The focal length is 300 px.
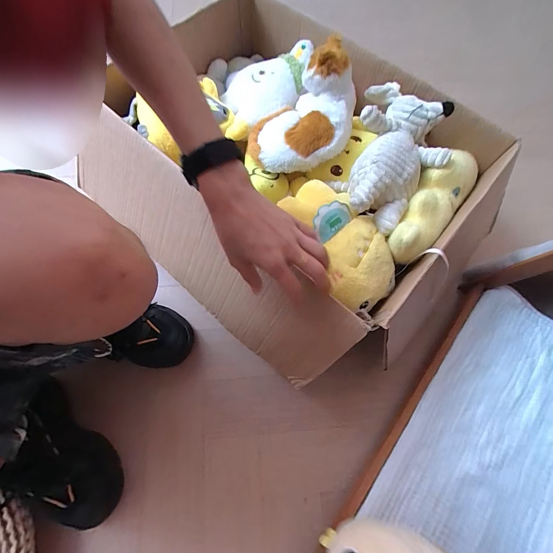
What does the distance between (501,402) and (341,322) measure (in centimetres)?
38.6

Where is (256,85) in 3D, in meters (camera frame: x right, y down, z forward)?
(-0.040, -0.373, 0.581)

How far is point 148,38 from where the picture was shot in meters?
0.26

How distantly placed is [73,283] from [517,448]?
0.69 metres

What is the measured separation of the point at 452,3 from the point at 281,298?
0.72 meters

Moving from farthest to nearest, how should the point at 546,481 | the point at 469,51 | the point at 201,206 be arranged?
the point at 469,51 > the point at 546,481 > the point at 201,206

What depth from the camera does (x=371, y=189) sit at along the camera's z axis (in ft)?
1.37

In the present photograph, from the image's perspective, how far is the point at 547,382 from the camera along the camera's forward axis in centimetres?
54.6

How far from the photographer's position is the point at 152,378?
57.0 centimetres

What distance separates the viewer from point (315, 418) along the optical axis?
0.56 m

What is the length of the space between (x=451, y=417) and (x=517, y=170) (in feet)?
2.77

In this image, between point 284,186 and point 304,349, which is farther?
point 284,186

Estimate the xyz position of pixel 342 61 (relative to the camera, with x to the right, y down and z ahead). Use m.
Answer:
(0.107, -0.349, 0.482)

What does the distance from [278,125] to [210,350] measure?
17.16 inches

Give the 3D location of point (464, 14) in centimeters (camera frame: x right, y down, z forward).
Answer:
(42.7, -59.3, 67.2)

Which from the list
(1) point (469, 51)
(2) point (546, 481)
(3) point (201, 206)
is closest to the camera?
(3) point (201, 206)

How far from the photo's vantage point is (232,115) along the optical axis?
0.56m

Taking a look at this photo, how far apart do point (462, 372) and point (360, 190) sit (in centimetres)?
39.2

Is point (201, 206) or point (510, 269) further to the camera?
point (510, 269)

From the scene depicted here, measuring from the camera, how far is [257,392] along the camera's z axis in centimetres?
57.4

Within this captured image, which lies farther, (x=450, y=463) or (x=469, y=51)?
(x=469, y=51)

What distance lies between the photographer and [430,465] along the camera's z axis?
1.614 feet

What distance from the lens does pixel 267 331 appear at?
47.5cm
